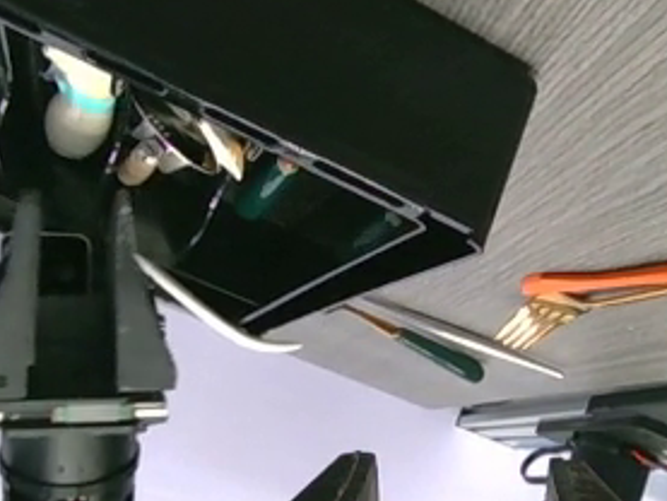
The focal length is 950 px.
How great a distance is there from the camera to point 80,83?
0.384 meters

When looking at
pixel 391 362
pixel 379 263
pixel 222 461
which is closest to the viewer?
pixel 379 263

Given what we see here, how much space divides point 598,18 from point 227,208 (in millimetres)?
262

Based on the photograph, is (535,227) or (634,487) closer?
(535,227)

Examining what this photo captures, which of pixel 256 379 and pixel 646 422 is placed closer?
pixel 646 422

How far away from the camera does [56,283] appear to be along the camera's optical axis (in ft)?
1.306

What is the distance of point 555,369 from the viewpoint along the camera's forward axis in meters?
0.572

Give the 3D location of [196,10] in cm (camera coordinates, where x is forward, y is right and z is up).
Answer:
(22.8, -3.0, 5.4)

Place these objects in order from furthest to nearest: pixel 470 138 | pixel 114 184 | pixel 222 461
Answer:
1. pixel 222 461
2. pixel 114 184
3. pixel 470 138

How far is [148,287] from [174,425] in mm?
597

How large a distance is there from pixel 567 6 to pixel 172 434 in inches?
31.29

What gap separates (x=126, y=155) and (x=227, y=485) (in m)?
0.583

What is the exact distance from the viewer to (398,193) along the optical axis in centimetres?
22.9

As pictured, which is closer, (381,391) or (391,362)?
(391,362)

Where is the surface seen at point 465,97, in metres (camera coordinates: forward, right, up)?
(0.241, 0.034, 0.038)

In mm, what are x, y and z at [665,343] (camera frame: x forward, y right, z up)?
(435, 159, -44)

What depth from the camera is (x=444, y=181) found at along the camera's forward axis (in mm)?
233

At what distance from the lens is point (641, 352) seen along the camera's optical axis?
1.524 feet

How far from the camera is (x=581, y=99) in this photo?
0.256 m

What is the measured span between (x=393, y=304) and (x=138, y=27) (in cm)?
37.1

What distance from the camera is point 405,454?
987mm

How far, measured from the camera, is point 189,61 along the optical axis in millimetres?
227

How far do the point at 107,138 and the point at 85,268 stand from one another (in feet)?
0.231
